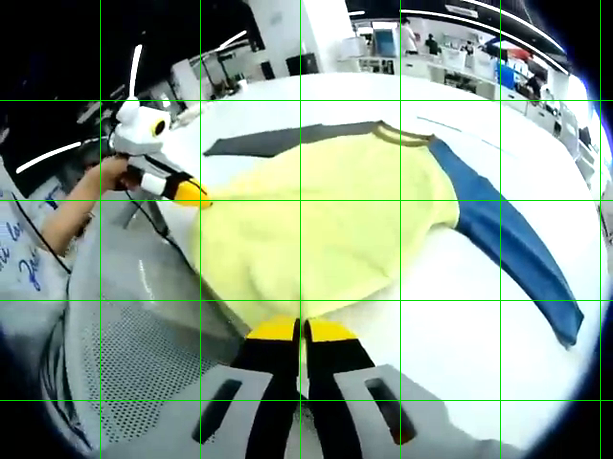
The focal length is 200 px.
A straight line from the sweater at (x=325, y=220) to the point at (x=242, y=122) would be 573 millimeters long.
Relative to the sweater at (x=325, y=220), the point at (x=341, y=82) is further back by 486 millimeters.
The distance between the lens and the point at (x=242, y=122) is 614 millimeters.
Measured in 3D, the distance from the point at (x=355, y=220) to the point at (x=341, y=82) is 828 millimeters.
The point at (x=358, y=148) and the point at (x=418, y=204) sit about 169 millimeters from each other.
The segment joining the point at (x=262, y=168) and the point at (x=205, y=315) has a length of 238 millimeters.
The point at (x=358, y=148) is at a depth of 338 millimeters.
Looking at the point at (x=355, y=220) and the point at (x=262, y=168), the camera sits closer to the point at (x=355, y=220).
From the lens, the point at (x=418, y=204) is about 223 millimeters away.
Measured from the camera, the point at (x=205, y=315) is 214 millimeters away.
